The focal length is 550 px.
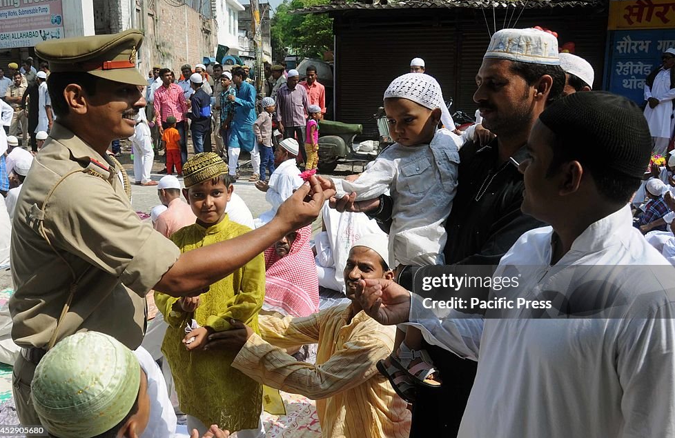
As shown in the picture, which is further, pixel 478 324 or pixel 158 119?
pixel 158 119

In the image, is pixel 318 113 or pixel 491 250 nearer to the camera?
pixel 491 250

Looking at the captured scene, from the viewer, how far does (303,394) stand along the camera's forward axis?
279cm

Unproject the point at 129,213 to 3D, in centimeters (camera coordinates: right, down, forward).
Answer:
(-69, -2, 185)

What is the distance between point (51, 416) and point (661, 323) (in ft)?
4.95

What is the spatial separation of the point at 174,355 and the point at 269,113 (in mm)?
9079

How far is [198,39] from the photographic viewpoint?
86.9 ft

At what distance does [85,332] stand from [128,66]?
1.00m

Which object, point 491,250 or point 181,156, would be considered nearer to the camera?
point 491,250

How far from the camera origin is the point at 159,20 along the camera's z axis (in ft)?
67.5

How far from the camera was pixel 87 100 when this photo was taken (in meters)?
1.98

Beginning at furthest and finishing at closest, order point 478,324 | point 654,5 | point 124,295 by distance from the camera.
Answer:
1. point 654,5
2. point 124,295
3. point 478,324

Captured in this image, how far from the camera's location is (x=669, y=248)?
5.16 m

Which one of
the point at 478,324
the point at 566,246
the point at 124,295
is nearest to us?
the point at 566,246

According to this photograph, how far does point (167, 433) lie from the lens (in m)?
2.08

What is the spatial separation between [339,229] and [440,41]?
931cm

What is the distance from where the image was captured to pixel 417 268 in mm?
1967

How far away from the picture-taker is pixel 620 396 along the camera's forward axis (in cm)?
121

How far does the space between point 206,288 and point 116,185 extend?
0.53 metres

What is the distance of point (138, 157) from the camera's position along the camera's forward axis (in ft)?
35.1

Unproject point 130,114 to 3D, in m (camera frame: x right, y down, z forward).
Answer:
(-0.79, -0.40, 2.11)

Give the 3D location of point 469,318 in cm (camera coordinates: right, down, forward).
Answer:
(41, 31, 170)

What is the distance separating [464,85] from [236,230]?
11332 millimetres
